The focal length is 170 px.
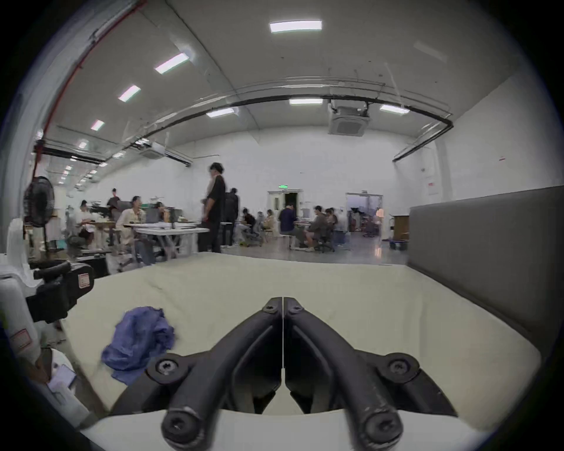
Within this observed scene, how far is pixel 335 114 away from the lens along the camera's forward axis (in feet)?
10.649

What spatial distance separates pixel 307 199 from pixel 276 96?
4.519 meters

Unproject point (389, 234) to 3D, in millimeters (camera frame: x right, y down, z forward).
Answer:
(4773, 407, 6469)

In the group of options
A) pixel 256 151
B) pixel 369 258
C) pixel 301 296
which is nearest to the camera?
pixel 301 296

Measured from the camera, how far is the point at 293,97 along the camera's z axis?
3.193m

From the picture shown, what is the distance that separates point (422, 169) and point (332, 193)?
190.63 inches

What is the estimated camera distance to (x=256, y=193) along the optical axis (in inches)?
295.26

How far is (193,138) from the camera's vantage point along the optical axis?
7.691 m

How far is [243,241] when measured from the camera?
196.98 inches

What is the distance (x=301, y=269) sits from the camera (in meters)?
1.180

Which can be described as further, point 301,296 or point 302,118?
point 302,118

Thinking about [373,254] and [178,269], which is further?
[373,254]

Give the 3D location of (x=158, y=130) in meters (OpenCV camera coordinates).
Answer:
(-4.116, -3.188, 3.968)

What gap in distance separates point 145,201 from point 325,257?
454.49 inches

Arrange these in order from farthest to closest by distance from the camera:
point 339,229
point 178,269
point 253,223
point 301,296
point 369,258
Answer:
point 339,229
point 253,223
point 369,258
point 178,269
point 301,296

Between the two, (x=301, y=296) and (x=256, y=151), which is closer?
(x=301, y=296)

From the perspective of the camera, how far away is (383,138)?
6.279 meters

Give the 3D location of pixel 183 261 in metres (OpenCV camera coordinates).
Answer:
(-0.805, 0.289, 1.189)

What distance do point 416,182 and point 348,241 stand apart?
4.547 meters

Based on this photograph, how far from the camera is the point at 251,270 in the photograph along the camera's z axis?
3.699ft

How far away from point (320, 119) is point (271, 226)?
5200 millimetres

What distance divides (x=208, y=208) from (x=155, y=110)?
20.359 ft

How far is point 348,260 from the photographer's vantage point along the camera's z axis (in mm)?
3571
